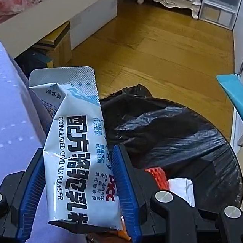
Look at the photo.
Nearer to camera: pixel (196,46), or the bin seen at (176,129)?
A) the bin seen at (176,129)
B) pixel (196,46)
A
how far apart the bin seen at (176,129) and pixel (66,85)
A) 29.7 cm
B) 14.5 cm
A
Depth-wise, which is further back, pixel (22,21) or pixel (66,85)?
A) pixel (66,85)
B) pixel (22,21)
B
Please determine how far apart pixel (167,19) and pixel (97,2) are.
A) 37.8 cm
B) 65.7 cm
B
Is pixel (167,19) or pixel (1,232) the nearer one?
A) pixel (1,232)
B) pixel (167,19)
A
